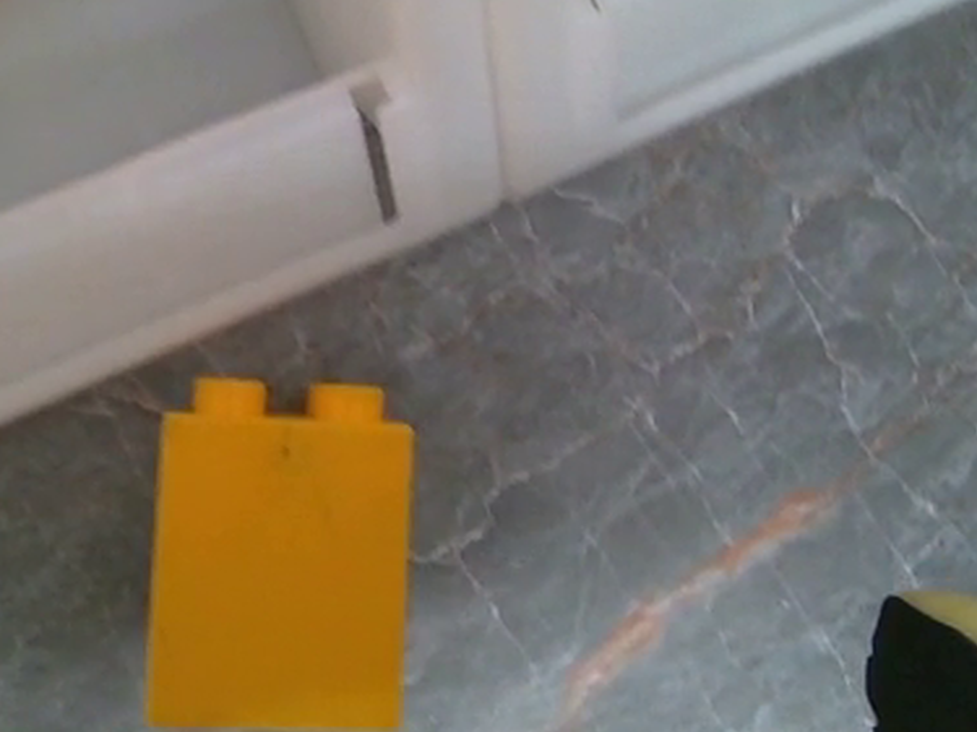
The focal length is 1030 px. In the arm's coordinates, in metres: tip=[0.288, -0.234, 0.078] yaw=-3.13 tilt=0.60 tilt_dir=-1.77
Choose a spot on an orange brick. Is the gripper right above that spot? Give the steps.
Orange brick: at (280, 550)
Where the gripper would land: (325, 584)
Gap right in the picture ≈ -0.005 m
Gap up in the picture ≈ 0.005 m
Picture right, in the arm's axes = (cos(yaw), sin(yaw)) = (cos(-3.13), sin(-3.13)) = (-1.000, -0.012)
Picture up, in the arm's axes = (-sin(yaw), cos(yaw)) = (0.012, -1.000)
Move = gap right · picture right + gap up · picture up = -0.005 · (-1.000, -0.012) + 0.005 · (0.012, -1.000) = (0.005, -0.005) m
Target = tip + move = (0.288, -0.234) + (0.005, -0.005) = (0.293, -0.239) m
Length of the move = √(0.005² + (-0.005)²) = 0.007 m
Lined up (within 0.02 m)? 0.007 < 0.02, so yes
